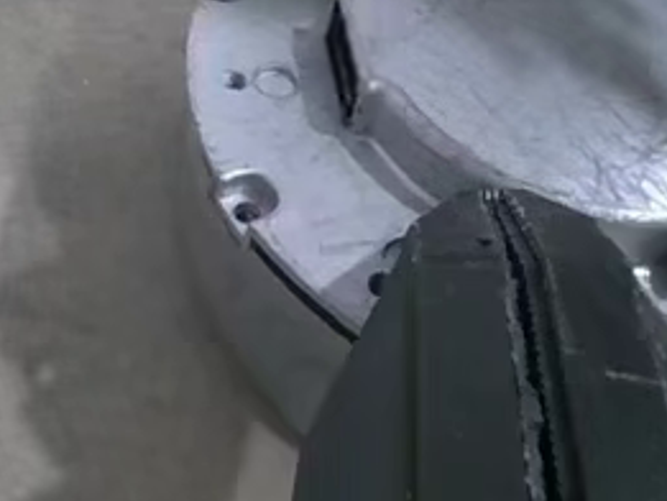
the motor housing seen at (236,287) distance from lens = 11.1 centimetres.
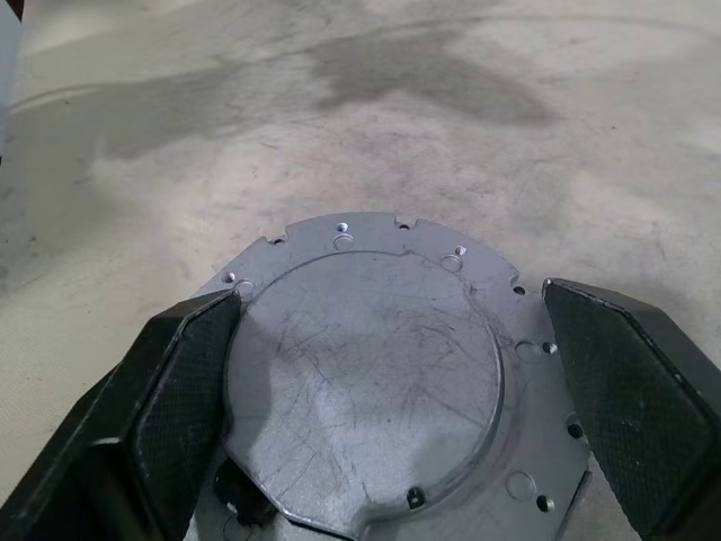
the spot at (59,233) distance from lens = 16.5 centimetres.
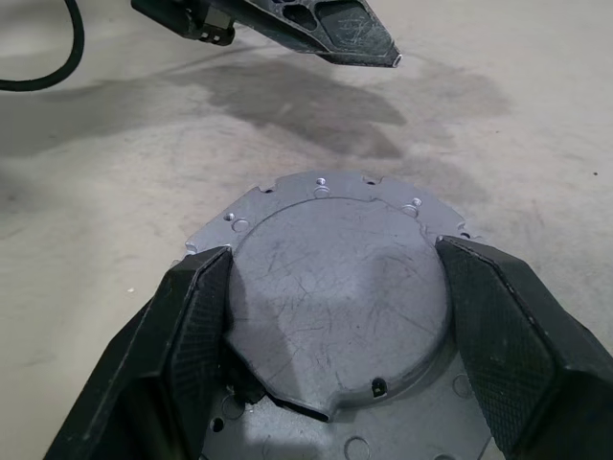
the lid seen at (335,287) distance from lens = 9.5 centimetres.
